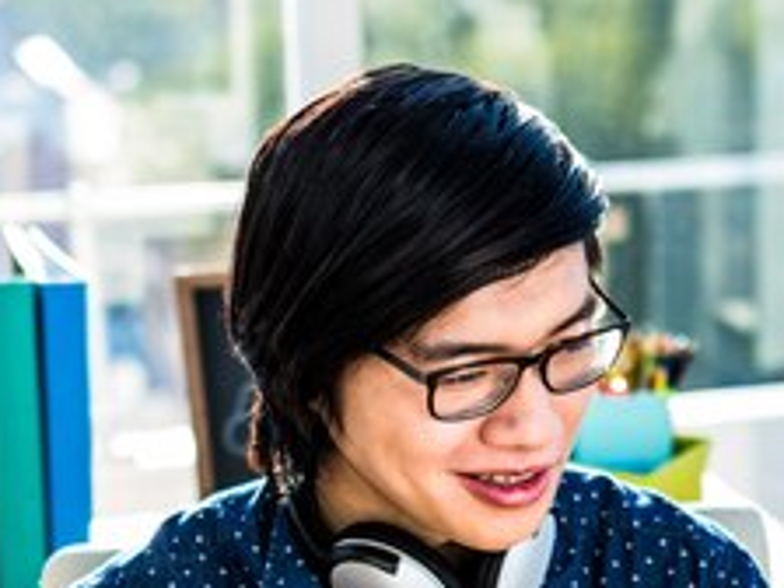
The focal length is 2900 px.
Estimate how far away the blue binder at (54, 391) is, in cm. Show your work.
Endpoints: (42, 231), (83, 542)
Real size ≈ 26.2 cm
Size in the image = √((83 − 42)² + (542 − 231)²) = 314 px
Distance = focal length × real size / size in the image = 2900 × 26.2 / 314 = 242.0 cm
